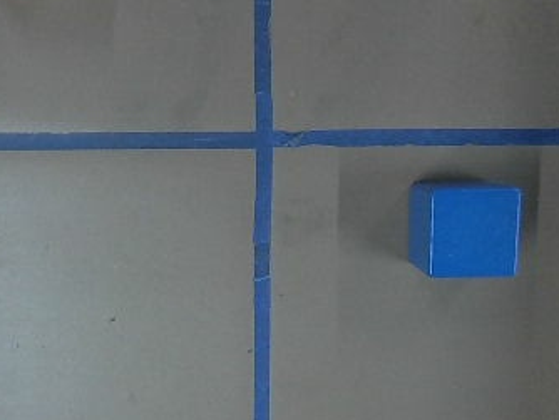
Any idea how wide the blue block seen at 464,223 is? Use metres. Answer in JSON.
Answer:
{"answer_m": 0.060}
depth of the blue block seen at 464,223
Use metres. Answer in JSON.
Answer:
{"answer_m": 0.422}
